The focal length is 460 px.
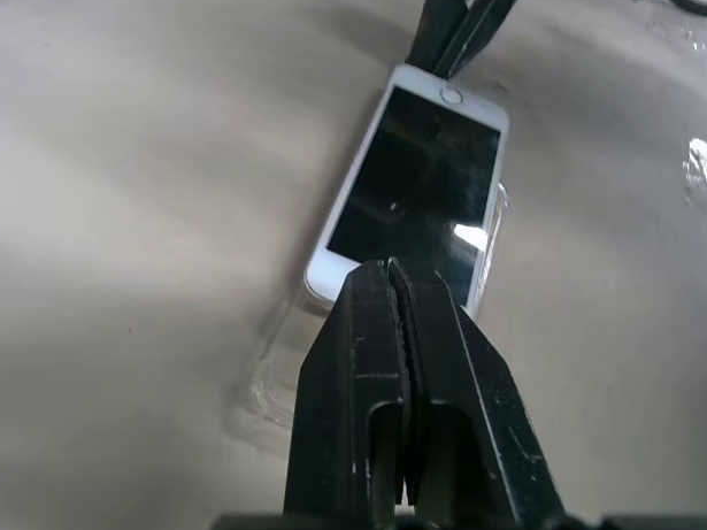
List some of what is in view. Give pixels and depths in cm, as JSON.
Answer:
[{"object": "phone", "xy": [413, 192], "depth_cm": 17.1}, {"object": "case", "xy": [274, 370], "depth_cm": 13.4}]

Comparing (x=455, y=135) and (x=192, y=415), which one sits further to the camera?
(x=455, y=135)

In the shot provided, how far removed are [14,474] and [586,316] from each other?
181 mm

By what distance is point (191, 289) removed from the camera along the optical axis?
14.0cm

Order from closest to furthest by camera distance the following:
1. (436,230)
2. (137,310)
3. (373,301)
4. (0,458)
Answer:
1. (373,301)
2. (0,458)
3. (137,310)
4. (436,230)

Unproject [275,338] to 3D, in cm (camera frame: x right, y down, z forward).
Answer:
(-2.4, 2.2, 13.9)

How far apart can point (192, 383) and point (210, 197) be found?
0.066 m

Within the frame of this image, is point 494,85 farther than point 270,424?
Yes

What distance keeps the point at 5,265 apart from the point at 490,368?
0.139 metres

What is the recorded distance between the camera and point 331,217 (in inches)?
6.28

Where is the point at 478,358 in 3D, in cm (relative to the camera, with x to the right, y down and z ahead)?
(1.8, 1.3, 6.5)

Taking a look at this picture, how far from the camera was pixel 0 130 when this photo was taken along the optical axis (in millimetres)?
152

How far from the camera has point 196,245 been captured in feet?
0.484

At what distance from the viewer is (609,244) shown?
0.190 metres

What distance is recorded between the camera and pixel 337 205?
16.2 cm

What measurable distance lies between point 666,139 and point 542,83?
73 mm

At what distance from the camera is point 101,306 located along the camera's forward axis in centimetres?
13.0

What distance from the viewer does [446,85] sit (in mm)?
204
